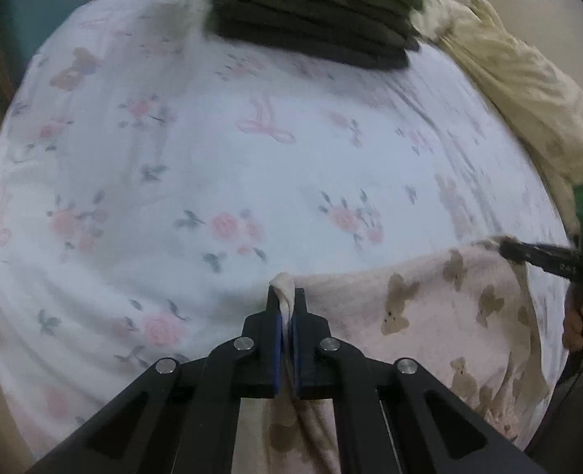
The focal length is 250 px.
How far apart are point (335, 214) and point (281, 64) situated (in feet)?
0.578

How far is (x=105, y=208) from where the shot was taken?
0.119 metres

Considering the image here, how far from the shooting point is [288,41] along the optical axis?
0.706 feet

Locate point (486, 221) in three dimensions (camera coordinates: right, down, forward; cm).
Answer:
(24.0, -1.8, 23.9)

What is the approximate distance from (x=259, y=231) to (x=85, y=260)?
0.340 feet

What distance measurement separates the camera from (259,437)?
105 millimetres

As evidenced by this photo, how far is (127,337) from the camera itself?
9.8cm

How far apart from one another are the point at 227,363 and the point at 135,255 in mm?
84

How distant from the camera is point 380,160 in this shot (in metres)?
0.208

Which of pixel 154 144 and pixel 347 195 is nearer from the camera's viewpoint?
pixel 154 144

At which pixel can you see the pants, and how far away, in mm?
(416, 307), 167 mm

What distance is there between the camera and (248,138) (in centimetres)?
16.9

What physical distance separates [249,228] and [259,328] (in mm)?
67

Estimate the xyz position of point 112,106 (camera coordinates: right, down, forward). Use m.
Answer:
(-0.142, -0.103, 0.142)

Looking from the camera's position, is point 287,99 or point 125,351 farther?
point 287,99

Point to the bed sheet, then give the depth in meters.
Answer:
(242, 173), 0.156 meters

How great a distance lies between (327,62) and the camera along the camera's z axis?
0.808 ft

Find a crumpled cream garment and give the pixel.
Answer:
[518,76]

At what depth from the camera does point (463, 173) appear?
25.4 centimetres

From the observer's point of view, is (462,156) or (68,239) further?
(462,156)
